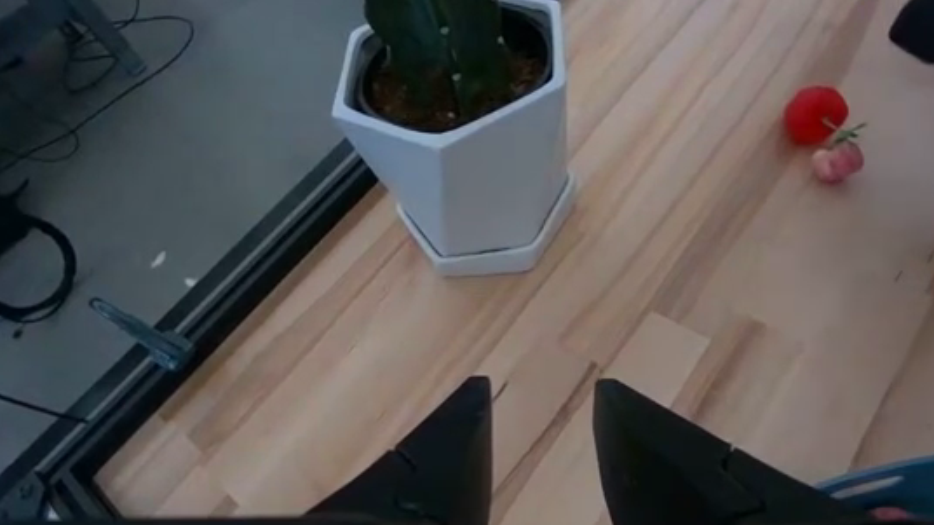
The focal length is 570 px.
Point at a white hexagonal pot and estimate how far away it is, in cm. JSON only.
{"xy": [478, 180], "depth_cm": 31.6}
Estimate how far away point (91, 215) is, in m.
1.85
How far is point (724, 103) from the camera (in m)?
0.44
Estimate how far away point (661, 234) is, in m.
0.39
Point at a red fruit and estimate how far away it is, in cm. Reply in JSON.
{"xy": [814, 115], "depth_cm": 38.7}
